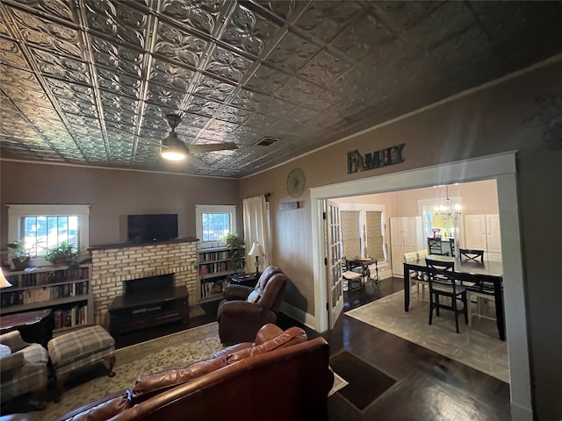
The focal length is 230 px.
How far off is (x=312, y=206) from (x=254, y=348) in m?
2.37

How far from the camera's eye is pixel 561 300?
162 cm

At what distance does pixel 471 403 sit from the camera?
6.80 ft

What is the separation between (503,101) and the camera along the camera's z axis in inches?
71.0

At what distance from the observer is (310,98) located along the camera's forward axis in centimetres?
206

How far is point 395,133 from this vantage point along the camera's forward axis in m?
2.50

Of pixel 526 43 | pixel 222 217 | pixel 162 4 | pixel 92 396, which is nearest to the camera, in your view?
pixel 162 4

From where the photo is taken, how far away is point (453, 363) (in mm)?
2646

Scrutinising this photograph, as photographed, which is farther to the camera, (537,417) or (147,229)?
(147,229)

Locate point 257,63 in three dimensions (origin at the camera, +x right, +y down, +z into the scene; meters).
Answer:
(-0.16, -1.01, 1.56)

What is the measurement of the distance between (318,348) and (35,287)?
4348 millimetres

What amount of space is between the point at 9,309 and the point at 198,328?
2628 mm

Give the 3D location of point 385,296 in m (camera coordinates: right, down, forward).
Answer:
(2.28, 1.88, 4.93)

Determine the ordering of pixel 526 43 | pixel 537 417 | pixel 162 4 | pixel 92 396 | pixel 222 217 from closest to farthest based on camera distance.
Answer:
1. pixel 162 4
2. pixel 526 43
3. pixel 537 417
4. pixel 92 396
5. pixel 222 217

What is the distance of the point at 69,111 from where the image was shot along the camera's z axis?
86.3 inches

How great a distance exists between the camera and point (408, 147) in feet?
7.86

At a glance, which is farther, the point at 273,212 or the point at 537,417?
the point at 273,212

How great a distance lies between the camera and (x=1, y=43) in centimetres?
131

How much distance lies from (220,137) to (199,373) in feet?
8.25

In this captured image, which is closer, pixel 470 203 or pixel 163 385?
pixel 163 385

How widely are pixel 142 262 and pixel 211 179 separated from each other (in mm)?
2255

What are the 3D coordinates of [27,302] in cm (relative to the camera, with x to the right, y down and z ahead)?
(-380, 138, 340)

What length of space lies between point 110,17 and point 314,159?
2.78 metres
